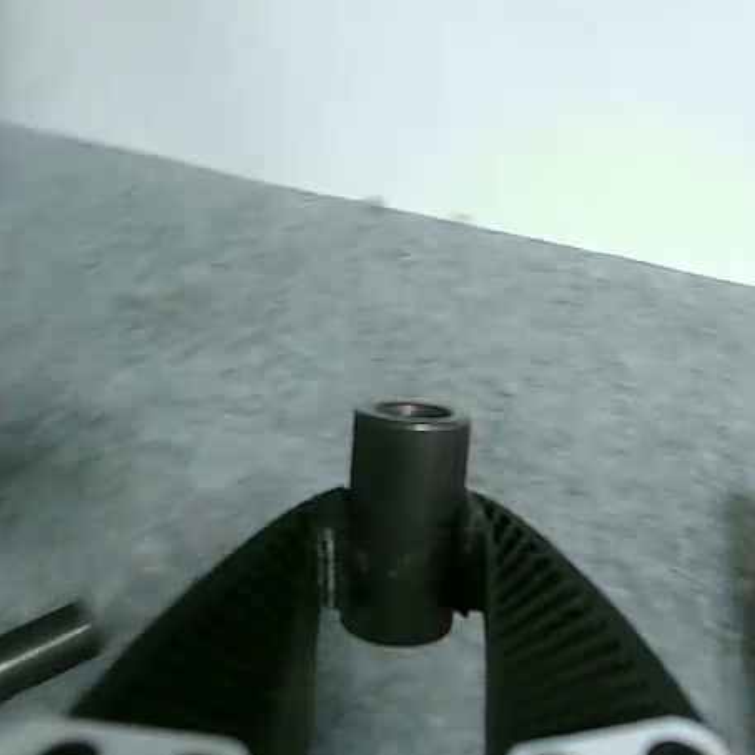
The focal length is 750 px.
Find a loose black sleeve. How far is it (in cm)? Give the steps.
Location: (27, 654)
Opposite edges: (13, 628), (41, 683)
Span in pixels = √((41 − 13)² + (683 − 628)²) = 62 px
Physical span ≈ 1.7 cm
Distance = focal length × physical span / span in pixels = 750 × 1.7 / 62 = 20.6 cm
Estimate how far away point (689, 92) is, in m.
0.40
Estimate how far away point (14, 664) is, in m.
0.21
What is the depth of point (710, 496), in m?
0.29
